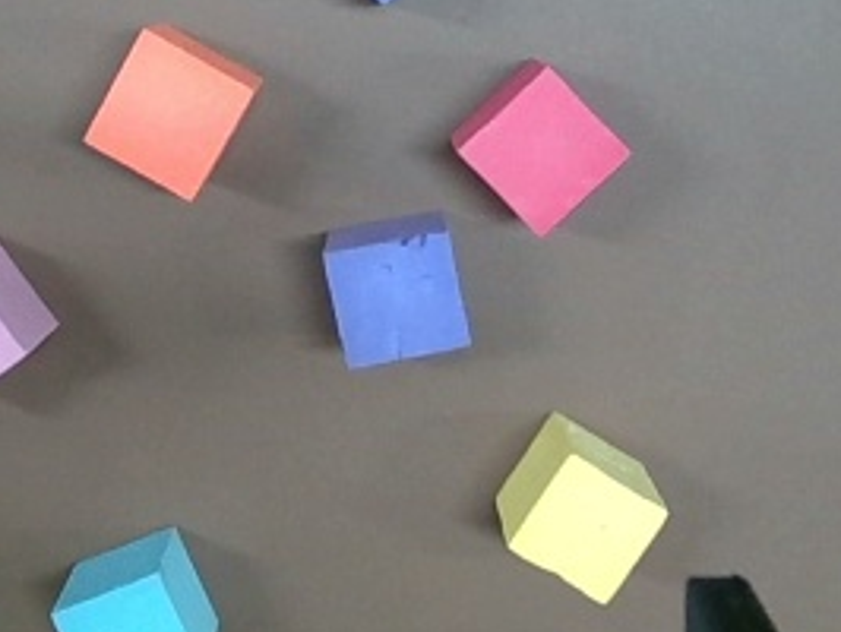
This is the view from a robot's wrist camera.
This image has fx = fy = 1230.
Should a person facing the camera turn left to look at the orange block at (165, 121)?
=> No
Mirror the photo across its vertical centre line. From the orange block at (165, 121), which way is the blue cube at (396, 301) now, left or right?
=> Left
If pixels are streamed from the bottom row upward, does the blue cube at (396, 301) arrive after the orange block at (165, 121)?
=> No
